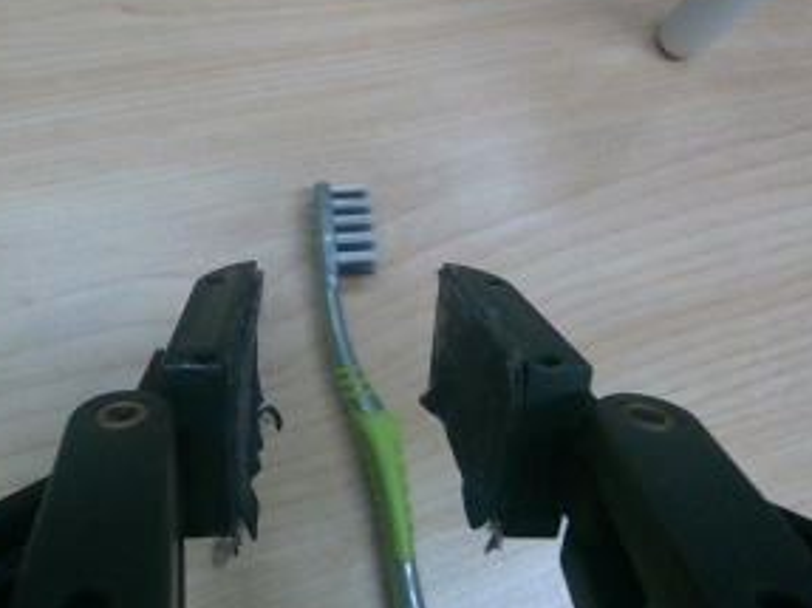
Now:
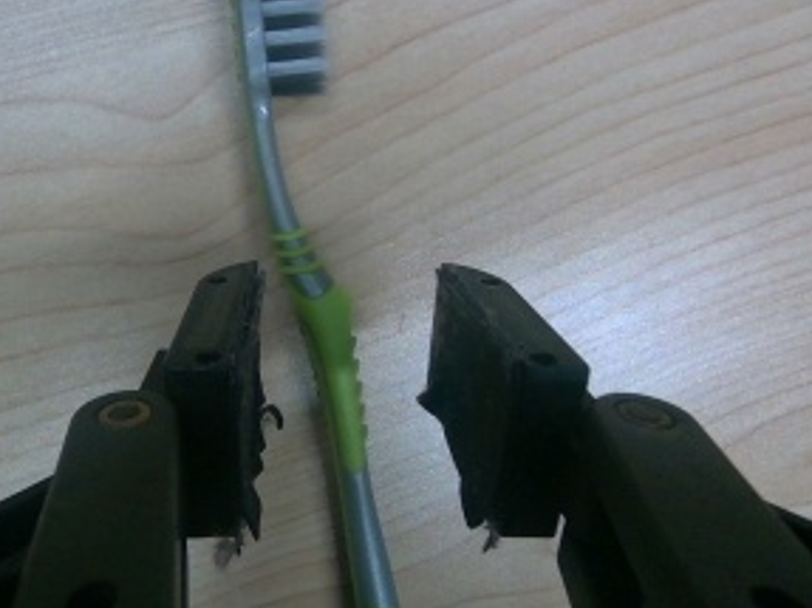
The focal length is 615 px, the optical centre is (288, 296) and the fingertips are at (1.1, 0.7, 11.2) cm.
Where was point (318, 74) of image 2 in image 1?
[371, 262]
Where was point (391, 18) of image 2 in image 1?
[417, 232]
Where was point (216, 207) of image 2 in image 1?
[293, 354]
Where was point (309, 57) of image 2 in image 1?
[365, 251]
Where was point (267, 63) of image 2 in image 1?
[337, 253]
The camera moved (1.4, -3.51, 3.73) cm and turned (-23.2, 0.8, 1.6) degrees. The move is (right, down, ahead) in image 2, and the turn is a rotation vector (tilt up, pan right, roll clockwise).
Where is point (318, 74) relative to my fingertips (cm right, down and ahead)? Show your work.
Same point in image 1: (371, 262)
Lens distortion: small
With the camera's turn undone = (371, 262) rotated by (23.2, -0.8, -1.6) degrees = (366, -11)
Parallax in y = -11 − 74 = -85 px
Pixels from centre = -11 − 296 = -307 px
Depth = (focal length × move down − pixels from centre × move ahead) / parallax = (615 × (-3.51) − (-307) × 3.73) / (-85) = (-2158.65 − (-1145.11)) / (-85) = -1013.54 / (-85) = 11.9 cm
Right of the camera = (x − centre x) × depth / focal length = (318 − 288) × 11.9 / 615 = 0.6 cm
Down from the camera = (y − centre y) × depth / focal length = (74 − 296) × 11.9 / 615 = -4.3 cm
Offset = (right, down, depth) − fingertips = (0.6, -4.3, 11.9) − (1.1, 0.7, 11.2) = (-0.5, -5.0, 0.7) cm
Is that point where the fingertips would close? no
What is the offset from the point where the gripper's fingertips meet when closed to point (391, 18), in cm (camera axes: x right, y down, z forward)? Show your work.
Same point in image 1: (417, 232)
Lens distortion: small
With the camera's turn undone = (417, 232) rotated by (23.2, -0.8, -1.6) degrees = (419, -50)
Parallax in y = -50 − 18 = -68 px
Pixels from centre = -50 − 296 = -346 px
Depth = (focal length × move down − pixels from centre × move ahead) / parallax = (615 × (-3.51) − (-346) × 3.73) / (-68) = (-2158.65 − (-1290.58)) / (-68) = -868.07 / (-68) = 12.8 cm
Right of the camera = (x − centre x) × depth / focal length = (391 − 288) × 12.8 / 615 = 2.1 cm
Down from the camera = (y − centre y) × depth / focal length = (18 − 296) × 12.8 / 615 = -5.8 cm
Offset = (right, down, depth) − fingertips = (2.1, -5.8, 12.8) − (1.1, 0.7, 11.2) = (1.0, -6.5, 1.6) cm
Is that point where the fingertips would close? no
